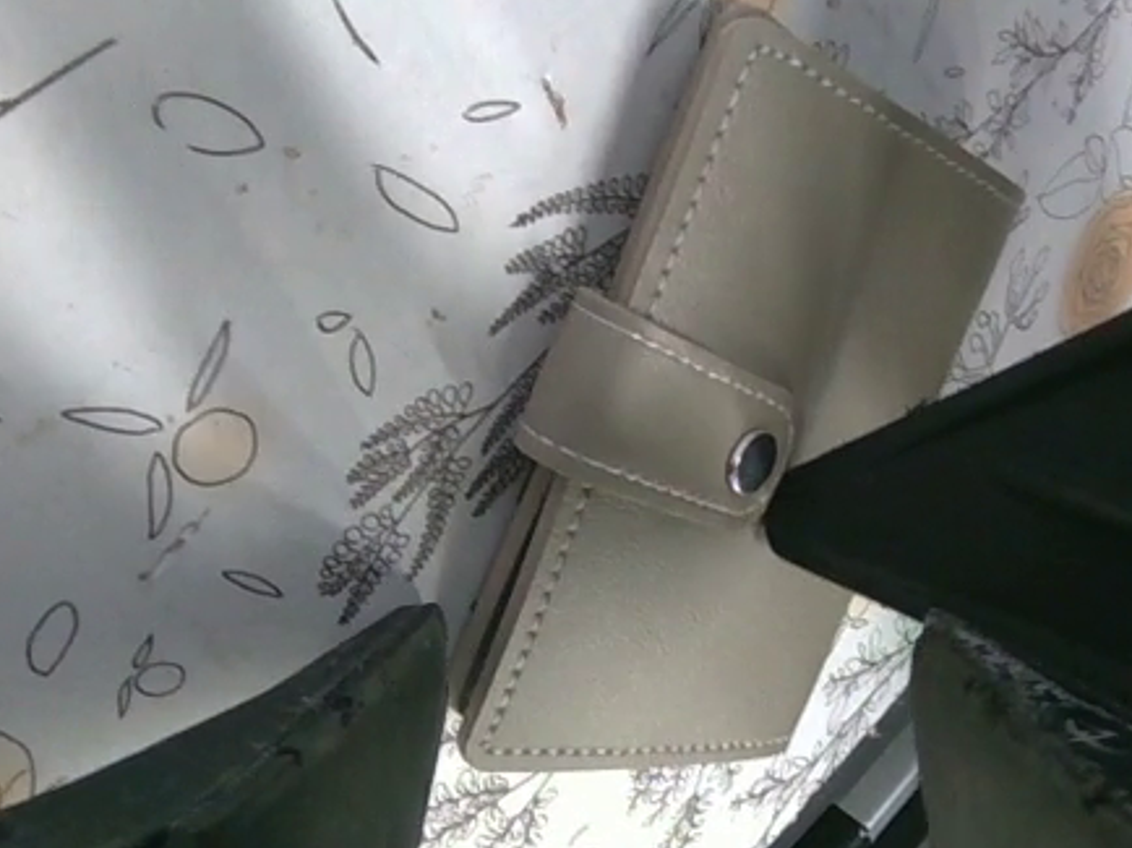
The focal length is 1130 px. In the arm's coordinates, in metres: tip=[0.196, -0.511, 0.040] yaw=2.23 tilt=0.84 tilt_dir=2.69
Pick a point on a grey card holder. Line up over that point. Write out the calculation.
Grey card holder: pixel (765, 340)
Spot straight below the gripper: (613, 597)
Gap right in the picture ≈ 0.025 m
Gap up in the picture ≈ 0.032 m
Picture right, in the arm's axes = (cos(yaw), sin(yaw)) = (cos(2.23), sin(2.23)) = (-0.612, 0.790)
Picture up, in the arm's axes = (-sin(yaw), cos(yaw)) = (-0.790, -0.612)
Move = gap right × picture right + gap up × picture up = 0.025 × (-0.612, 0.790) + 0.032 × (-0.790, -0.612) = (-0.041, 0.000) m
Target = tip + move = (0.196, -0.511) + (-0.041, 0.000) = (0.155, -0.511) m
Length of the move = √((-0.041)² + 0.000²) = 0.041 m
Lined up to begin with (within 0.02 m)? 0.041 ≥ 0.02, so no
